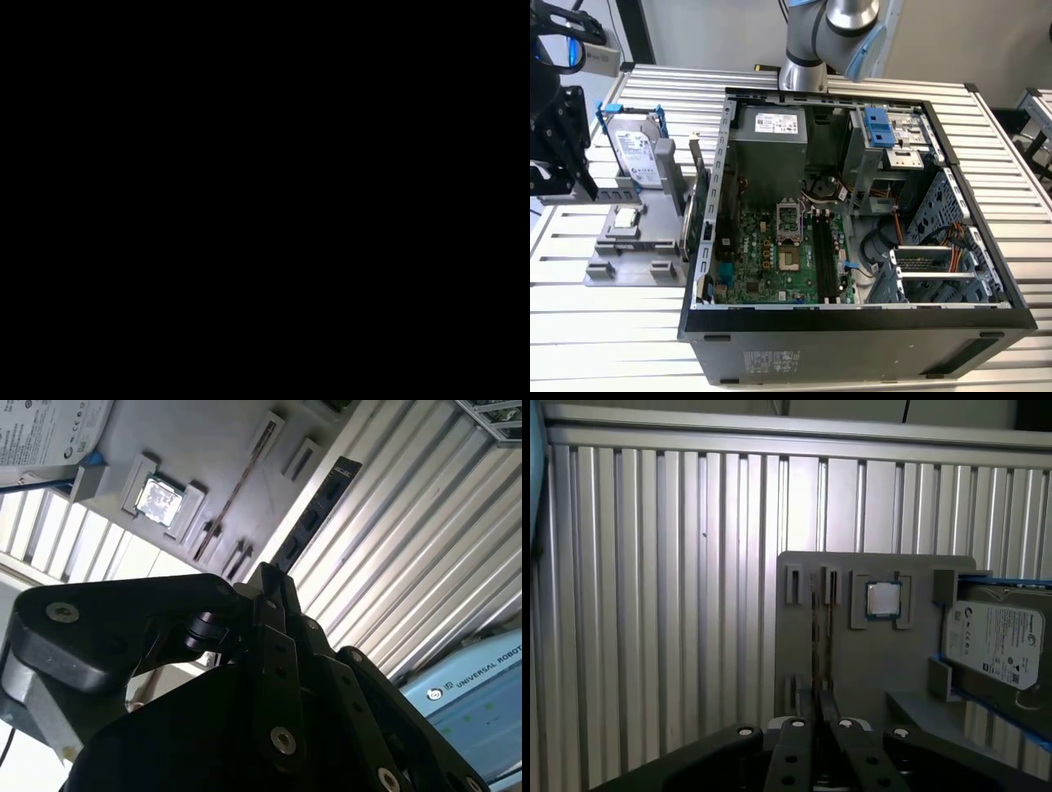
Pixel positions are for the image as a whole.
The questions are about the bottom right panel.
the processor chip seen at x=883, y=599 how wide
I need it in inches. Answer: 1.3in
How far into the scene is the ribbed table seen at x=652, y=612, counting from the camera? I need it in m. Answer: 0.315m
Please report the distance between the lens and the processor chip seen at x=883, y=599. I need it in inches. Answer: 12.3in
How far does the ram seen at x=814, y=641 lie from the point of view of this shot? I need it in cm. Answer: 32.0cm
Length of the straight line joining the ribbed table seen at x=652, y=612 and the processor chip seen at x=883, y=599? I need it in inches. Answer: 8.9in
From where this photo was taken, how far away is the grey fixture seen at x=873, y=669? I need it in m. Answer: 0.328m
